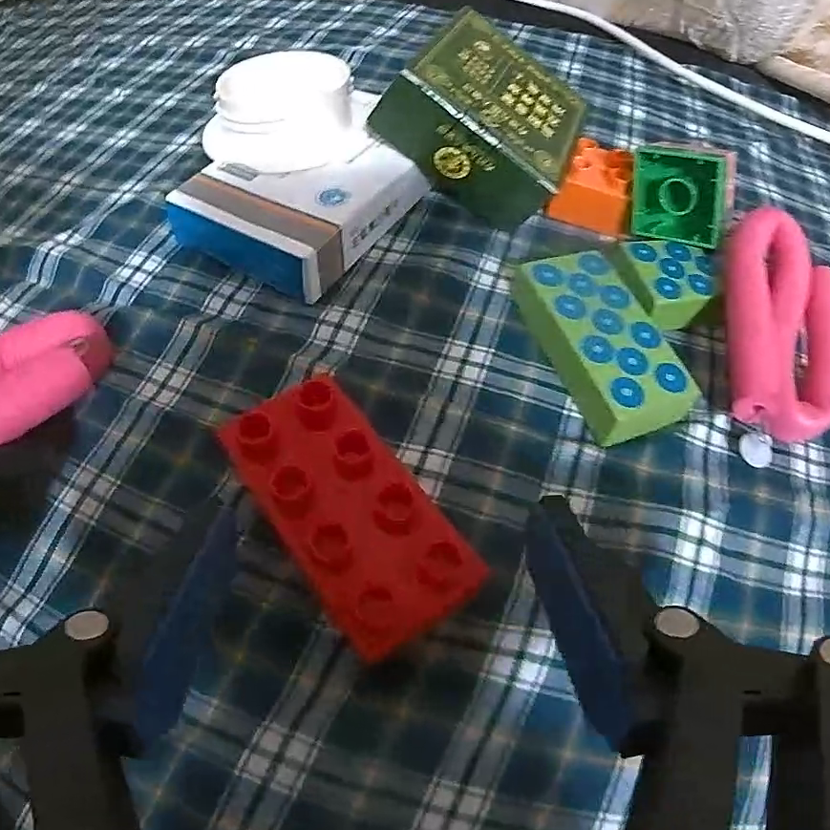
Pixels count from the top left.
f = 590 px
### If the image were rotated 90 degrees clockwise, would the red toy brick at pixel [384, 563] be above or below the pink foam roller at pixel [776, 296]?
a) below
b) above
b

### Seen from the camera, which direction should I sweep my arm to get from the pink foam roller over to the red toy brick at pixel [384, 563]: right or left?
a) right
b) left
b

